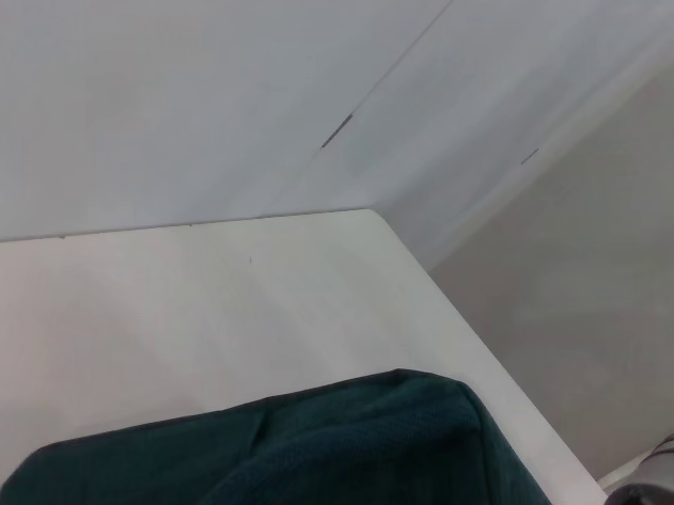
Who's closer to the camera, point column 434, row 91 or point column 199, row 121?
point column 199, row 121
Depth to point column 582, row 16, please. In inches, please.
~28.5 in
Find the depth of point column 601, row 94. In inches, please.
~44.9 in
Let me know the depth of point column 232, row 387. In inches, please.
~19.1 in
